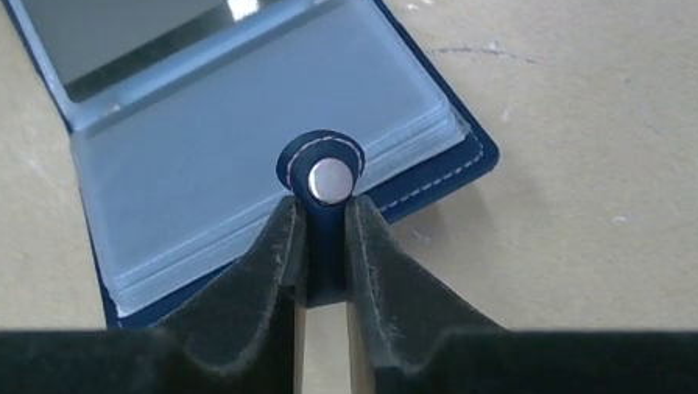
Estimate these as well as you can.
Prompt: What distance is there between the spot at pixel (388, 136) and the spot at pixel (156, 263)?
A: 0.063 m
B: 0.117 m
Response: A

Prompt: What distance is there between the spot at pixel (346, 340) and the spot at pixel (541, 0)?
A: 0.198 m
B: 0.119 m
C: 0.329 m
D: 0.547 m
Response: B

Prompt: What distance is there between the spot at pixel (424, 316) and the spot at pixel (550, 111)?
A: 0.039 m
B: 0.139 m
C: 0.260 m
D: 0.074 m
Response: B

Prompt: does the spot at pixel (112, 5) exceed 0.48 m in distance from the camera
A: No
B: Yes
Response: A

Prompt: What is the depth value of the spot at pixel (156, 263)?
A: 0.160 m
B: 0.076 m
Response: A

Prompt: Depth-wise, which is further back, the spot at pixel (424, 316) or the spot at pixel (550, 111)?
A: the spot at pixel (424, 316)
B: the spot at pixel (550, 111)
Response: B

Prompt: The spot at pixel (541, 0) — depth?
A: 0.137 m
B: 0.311 m
C: 0.091 m
D: 0.207 m
Response: D

